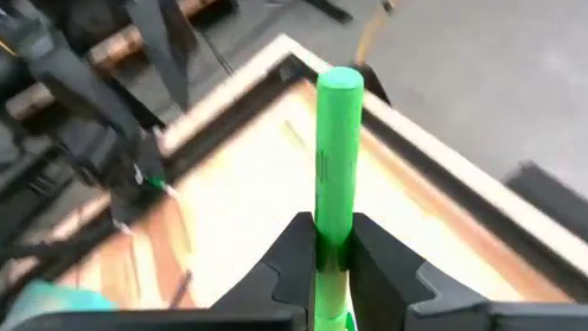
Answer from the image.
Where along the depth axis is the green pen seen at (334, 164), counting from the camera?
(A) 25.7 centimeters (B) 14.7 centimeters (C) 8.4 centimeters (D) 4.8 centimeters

C

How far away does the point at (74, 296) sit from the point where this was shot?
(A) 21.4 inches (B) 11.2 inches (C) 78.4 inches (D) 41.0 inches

A

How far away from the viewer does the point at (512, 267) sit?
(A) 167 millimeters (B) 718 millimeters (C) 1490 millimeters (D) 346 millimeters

D

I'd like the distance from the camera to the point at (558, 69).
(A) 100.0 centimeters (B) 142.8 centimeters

B

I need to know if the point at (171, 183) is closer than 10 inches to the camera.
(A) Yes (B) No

B

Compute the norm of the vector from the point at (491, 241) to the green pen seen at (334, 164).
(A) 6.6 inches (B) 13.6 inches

B

